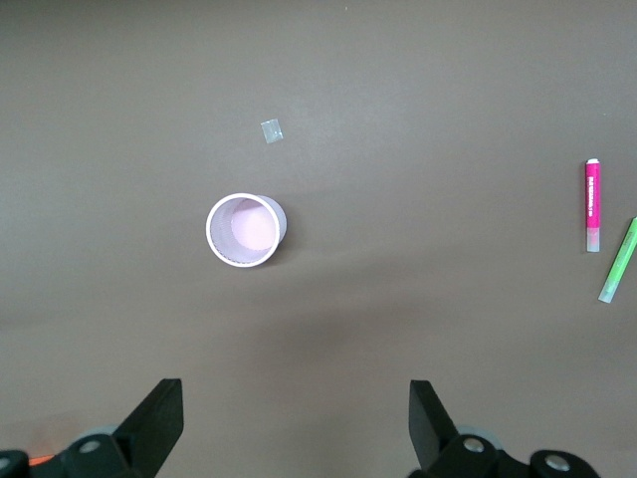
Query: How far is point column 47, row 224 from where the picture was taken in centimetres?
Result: around 56.5 cm
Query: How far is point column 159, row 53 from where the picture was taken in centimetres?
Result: around 52.9 cm
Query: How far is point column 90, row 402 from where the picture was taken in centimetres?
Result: around 60.3 cm
